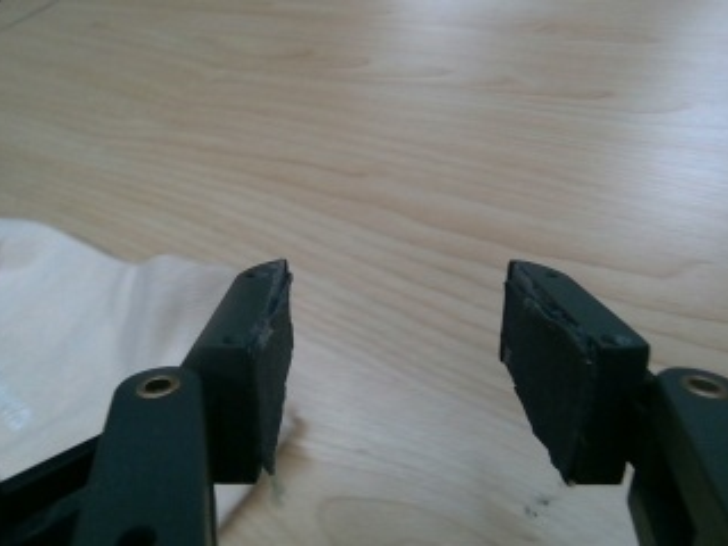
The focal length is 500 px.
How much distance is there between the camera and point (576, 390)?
0.239 ft

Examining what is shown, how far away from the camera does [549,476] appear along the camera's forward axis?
133 mm

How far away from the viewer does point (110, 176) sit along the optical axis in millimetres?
253

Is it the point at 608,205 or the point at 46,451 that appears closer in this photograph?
the point at 46,451

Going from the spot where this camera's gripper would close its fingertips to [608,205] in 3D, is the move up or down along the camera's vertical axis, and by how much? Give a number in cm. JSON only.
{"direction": "up", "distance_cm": 3.3}

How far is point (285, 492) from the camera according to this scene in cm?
14.0

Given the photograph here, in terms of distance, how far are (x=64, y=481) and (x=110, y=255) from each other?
17.1cm

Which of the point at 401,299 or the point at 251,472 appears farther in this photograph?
the point at 401,299

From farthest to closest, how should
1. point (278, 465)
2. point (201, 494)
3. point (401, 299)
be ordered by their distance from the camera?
point (401, 299) → point (278, 465) → point (201, 494)

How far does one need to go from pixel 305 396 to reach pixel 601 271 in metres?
0.111

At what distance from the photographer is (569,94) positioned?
0.244 metres

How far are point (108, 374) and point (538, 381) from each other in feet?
0.486

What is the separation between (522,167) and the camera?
0.214 m

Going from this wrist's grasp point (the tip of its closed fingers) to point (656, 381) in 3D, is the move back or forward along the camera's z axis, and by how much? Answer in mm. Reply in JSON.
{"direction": "back", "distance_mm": 45}

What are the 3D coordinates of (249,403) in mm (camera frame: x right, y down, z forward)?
(-17, 19, 72)

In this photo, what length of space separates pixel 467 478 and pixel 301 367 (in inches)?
2.48

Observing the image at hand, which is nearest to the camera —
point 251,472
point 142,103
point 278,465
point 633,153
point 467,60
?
point 251,472

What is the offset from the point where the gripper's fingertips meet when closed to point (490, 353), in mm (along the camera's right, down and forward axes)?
(33, 19, 47)

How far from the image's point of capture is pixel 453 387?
0.504 ft

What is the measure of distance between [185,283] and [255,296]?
0.400ft

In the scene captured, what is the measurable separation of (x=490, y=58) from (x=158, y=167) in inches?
7.47

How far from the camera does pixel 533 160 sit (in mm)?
216

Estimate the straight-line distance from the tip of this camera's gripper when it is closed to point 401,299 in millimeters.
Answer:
66

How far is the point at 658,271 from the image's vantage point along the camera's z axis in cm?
17.0

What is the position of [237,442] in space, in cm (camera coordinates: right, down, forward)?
(-1.9, 2.5, 7.3)

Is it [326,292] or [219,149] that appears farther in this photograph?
[219,149]

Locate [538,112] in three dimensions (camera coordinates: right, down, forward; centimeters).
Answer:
(8.3, -7.7, 23.7)
